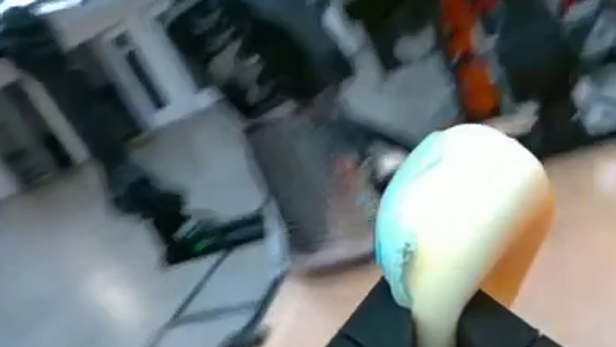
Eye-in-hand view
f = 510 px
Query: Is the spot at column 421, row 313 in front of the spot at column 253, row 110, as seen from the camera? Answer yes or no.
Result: Yes
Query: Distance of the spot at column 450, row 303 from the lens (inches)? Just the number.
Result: 3.2
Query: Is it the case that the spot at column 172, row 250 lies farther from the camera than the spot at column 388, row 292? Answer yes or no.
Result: Yes
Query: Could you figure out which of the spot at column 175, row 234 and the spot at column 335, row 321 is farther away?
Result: spot at column 175, row 234
